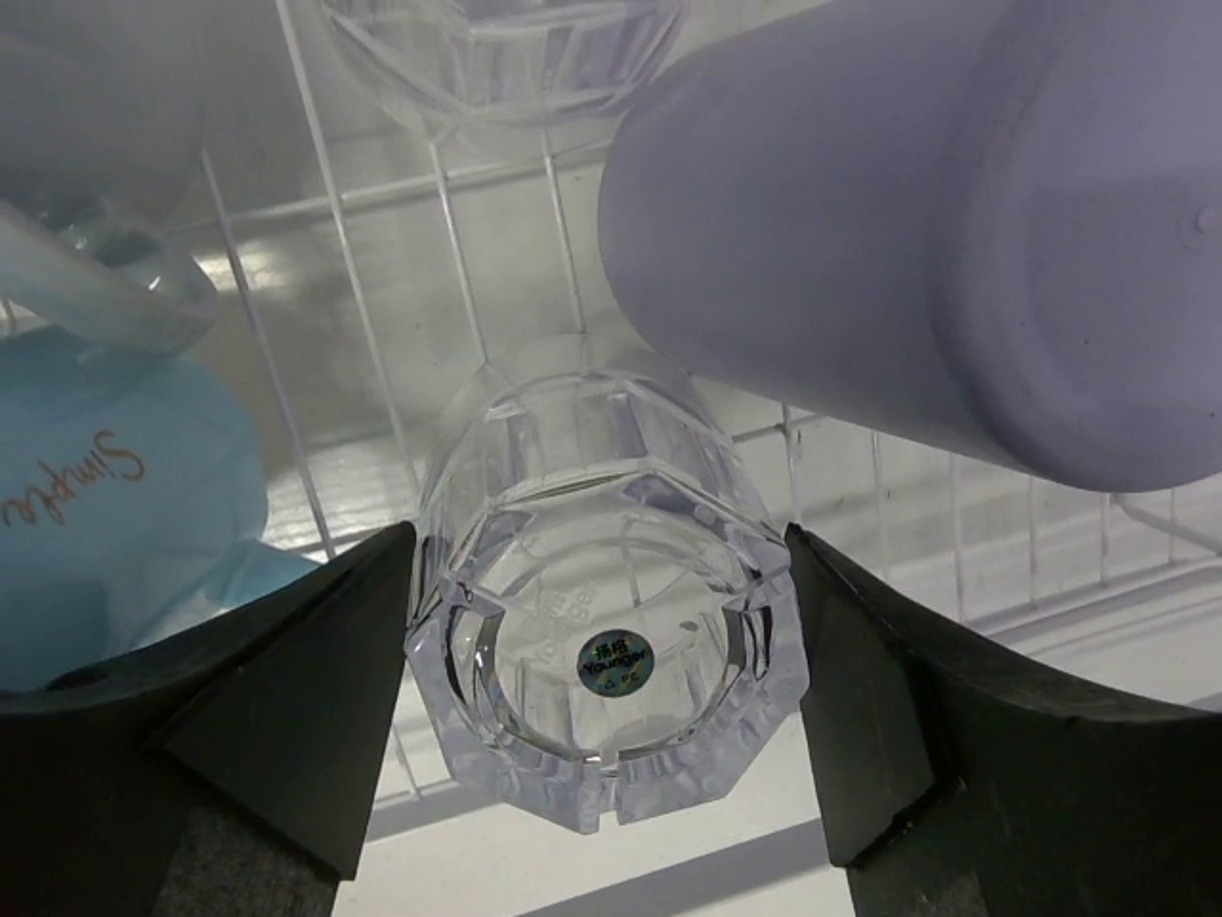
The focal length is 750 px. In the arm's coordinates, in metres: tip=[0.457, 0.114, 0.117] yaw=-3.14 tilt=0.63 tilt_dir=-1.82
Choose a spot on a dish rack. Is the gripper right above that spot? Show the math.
Dish rack: pixel (375, 258)
Spot straight below the gripper: (599, 547)
Gap right in the image ≈ -0.053 m
Gap up in the image ≈ 0.055 m
Image right, in the arm's axes = (cos(yaw), sin(yaw)) = (cos(-3.14), sin(-3.14)) = (-1.000, -0.002)
Image up, in the arm's axes = (-sin(yaw), cos(yaw)) = (0.002, -1.000)
Move = gap right × image right + gap up × image up = -0.053 × (-1.000, -0.002) + 0.055 × (0.002, -1.000) = (0.053, -0.055) m
New position = tip + move = (0.457, 0.114) + (0.053, -0.055) = (0.510, 0.059) m
Length of the move = √(0.053² + (-0.055)²) = 0.076 m
Lined up (within 0.02 m)? 0.076 ≥ 0.02, so no
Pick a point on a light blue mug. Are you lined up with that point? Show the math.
Light blue mug: pixel (134, 491)
Spot straight below the gripper: (599, 547)
Gap right in the image ≈ -0.082 m
Gap up in the image ≈ 0.017 m
Image right, in the arm's axes = (cos(yaw), sin(yaw)) = (cos(-3.14), sin(-3.14)) = (-1.000, -0.002)
Image up, in the arm's axes = (-sin(yaw), cos(yaw)) = (0.002, -1.000)
Move = gap right × image right + gap up × image up = -0.082 × (-1.000, -0.002) + 0.017 × (0.002, -1.000) = (0.082, -0.017) m
New position = tip + move = (0.457, 0.114) + (0.082, -0.017) = (0.539, 0.097) m
Length of the move = √(0.082² + (-0.017)²) = 0.084 m
Lined up (within 0.02 m)? 0.084 ≥ 0.02, so no
